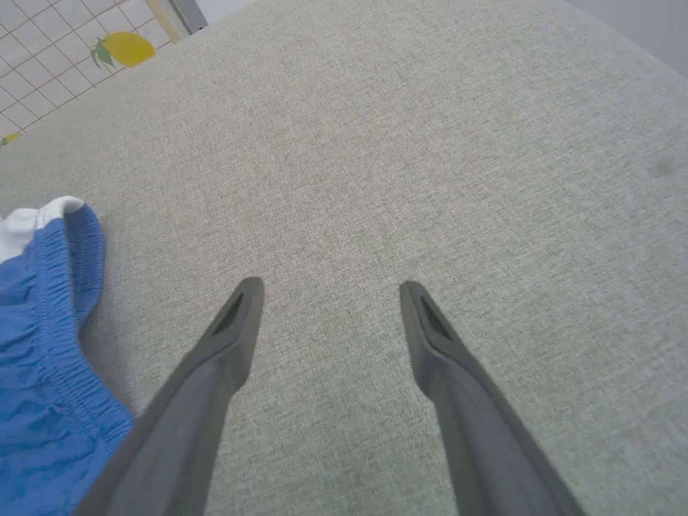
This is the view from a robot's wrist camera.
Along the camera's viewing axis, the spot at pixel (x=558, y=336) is 12.6 cm out.
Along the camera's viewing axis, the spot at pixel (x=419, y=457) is 11.6 cm out.
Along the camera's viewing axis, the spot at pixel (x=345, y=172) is 17.4 cm out.
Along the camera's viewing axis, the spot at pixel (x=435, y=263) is 14.4 cm out.
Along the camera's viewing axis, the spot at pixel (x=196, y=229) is 17.6 cm out.
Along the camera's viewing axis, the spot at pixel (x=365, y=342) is 13.6 cm out.
